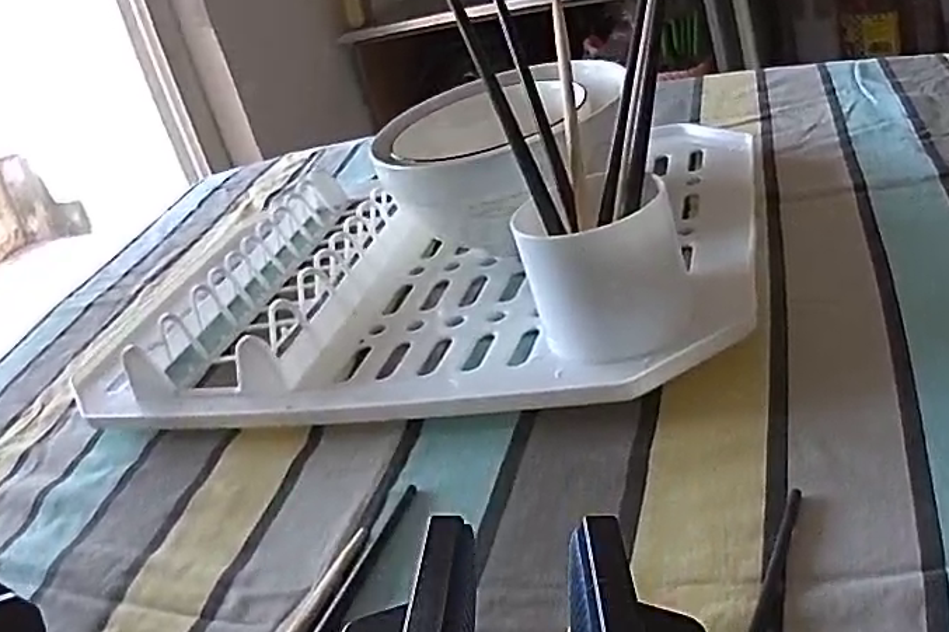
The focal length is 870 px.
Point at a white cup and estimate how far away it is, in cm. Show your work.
Position in the image: (609, 289)
Endpoints: (533, 294), (682, 257)
Size in pixels = √((682 - 533)² + (294 - 257)²) = 154 px
Actual size ≈ 5.8 cm
Depth = focal length × actual size / size in pixels = 870 × 5.8 / 154 = 32.8 cm
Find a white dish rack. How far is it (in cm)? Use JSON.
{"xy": [337, 314], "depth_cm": 42.8}
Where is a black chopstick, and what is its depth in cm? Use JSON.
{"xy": [538, 194], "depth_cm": 34.9}
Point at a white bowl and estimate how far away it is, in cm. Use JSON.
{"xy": [446, 161], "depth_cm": 39.2}
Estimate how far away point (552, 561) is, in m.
0.27
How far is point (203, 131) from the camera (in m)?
1.30
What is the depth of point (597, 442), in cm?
31.0
